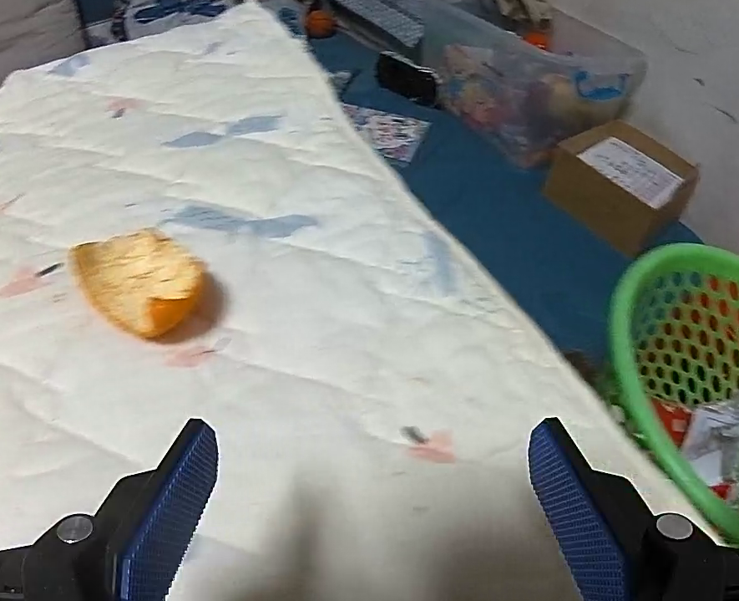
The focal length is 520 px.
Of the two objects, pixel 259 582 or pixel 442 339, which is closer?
pixel 259 582

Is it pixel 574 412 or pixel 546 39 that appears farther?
pixel 546 39

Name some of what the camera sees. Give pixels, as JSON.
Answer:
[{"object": "green mesh basket", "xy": [647, 293]}]

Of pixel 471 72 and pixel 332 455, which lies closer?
pixel 332 455

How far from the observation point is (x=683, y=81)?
791mm

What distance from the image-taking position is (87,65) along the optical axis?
1.324ft

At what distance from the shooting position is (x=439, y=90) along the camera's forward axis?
40.87 inches

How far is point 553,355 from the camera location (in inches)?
9.34

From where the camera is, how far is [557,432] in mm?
105

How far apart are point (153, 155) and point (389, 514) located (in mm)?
278

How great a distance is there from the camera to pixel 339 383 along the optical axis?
0.712 ft

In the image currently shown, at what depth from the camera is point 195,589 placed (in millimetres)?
151

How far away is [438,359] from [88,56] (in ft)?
1.471

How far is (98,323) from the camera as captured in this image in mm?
223

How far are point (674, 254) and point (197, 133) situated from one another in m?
0.379

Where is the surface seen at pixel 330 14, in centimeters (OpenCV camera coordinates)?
(-11.9, -86.7, 139.0)

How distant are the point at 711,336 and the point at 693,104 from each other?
2.076 feet

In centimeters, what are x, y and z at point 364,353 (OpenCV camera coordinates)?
(-0.2, 2.3, 22.9)
